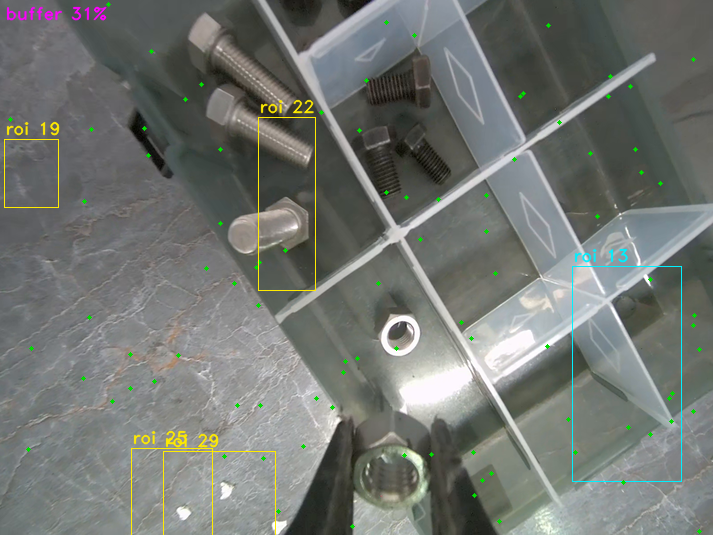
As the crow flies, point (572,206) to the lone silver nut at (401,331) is 12.3 cm.
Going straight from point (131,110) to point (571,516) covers 35.9 cm.
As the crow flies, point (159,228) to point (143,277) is 2.7 cm.
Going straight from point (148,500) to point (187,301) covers 12.2 cm.
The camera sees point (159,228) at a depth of 17.8 cm.
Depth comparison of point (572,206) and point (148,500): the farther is point (148,500).
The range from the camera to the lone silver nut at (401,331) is 17.1 cm.
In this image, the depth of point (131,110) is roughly 17.1 cm.
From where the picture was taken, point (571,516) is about 19.3 cm away.
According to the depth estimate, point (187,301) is 18.3 cm from the camera.
